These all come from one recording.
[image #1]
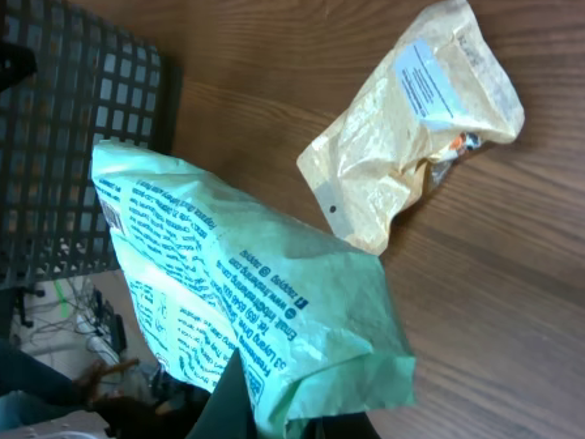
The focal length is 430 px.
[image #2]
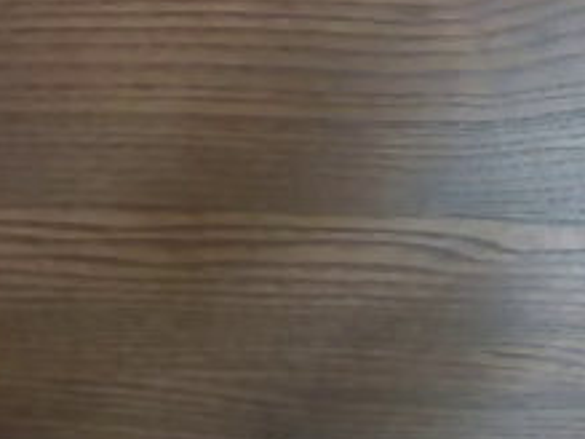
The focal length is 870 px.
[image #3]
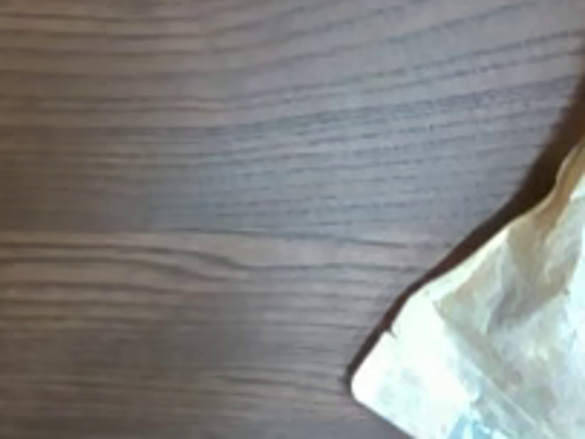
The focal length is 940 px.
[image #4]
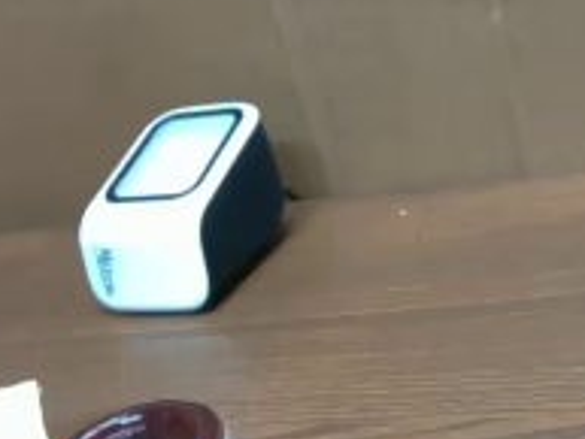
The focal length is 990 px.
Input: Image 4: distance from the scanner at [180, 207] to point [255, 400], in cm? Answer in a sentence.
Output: The actual distance between the scanner at [180, 207] and point [255, 400] is close to 14 centimeters.
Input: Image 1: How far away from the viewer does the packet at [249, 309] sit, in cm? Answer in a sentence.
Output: In camera coordinates, the packet at [249, 309] has a depth of 8 centimeters.
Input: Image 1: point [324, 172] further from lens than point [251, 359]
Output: yes
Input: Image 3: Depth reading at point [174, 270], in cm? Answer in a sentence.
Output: Point [174, 270] sits 36 centimeters from the camera.
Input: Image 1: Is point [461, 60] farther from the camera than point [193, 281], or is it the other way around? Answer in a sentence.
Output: Between point [461, 60] and point [193, 281], the greater distance from the camera belongs to point [461, 60].
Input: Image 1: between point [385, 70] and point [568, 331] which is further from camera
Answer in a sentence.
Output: For point [385, 70] versus point [568, 331], the deeper object is point [385, 70].
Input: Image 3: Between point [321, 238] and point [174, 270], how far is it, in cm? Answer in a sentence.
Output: As the crow flies, point [174, 270] to point [321, 238] is 6 centimeters.
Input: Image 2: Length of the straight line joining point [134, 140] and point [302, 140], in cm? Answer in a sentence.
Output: The 3D distance between point [134, 140] and point [302, 140] comes to 7 centimeters.
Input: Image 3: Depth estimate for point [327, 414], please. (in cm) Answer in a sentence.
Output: The camera's distance to point [327, 414] comes out to 37 centimeters.
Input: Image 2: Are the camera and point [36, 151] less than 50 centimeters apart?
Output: yes
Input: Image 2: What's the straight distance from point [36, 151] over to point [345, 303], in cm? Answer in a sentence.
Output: Taking depth into account, point [36, 151] and point [345, 303] are 14 centimeters apart.
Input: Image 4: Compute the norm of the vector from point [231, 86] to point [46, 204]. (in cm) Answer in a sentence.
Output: The segment joining point [231, 86] and point [46, 204] has a length of 22 centimeters.
